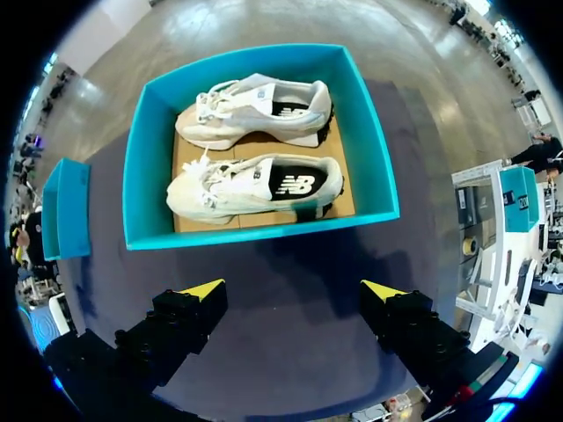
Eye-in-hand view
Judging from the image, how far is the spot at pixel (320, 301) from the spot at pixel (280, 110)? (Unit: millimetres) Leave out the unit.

361

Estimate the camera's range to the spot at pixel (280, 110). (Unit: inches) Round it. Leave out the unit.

11

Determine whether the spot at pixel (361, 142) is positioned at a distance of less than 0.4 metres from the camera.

Yep

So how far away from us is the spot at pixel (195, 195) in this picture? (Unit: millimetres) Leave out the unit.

245

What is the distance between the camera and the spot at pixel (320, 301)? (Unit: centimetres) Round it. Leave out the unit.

33

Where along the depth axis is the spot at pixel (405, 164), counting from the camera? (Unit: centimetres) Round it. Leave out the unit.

34

